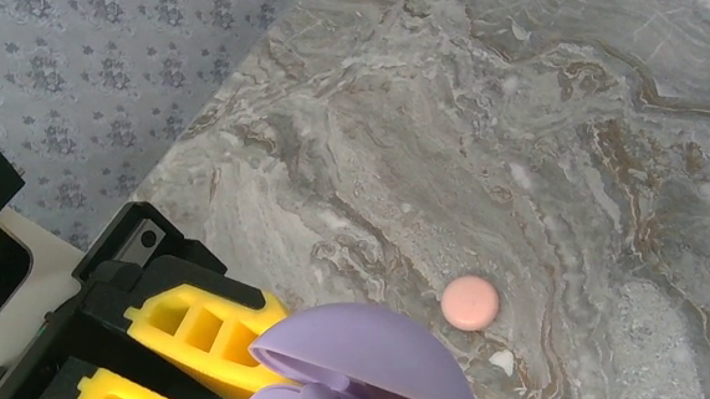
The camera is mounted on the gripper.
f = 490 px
Q1. Would a 9cm slot accommodate the pink case widthwise?
A1. Yes

Q2. Estimate the distance that separates the table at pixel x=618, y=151 and the pink case at pixel x=469, y=302. (Unit: centimetres) Round it.
A2. Roughly 20cm in a straight line.

Q3. The pink case is how far from the camera (centimetres)? Round it.
A3. That's 42cm.

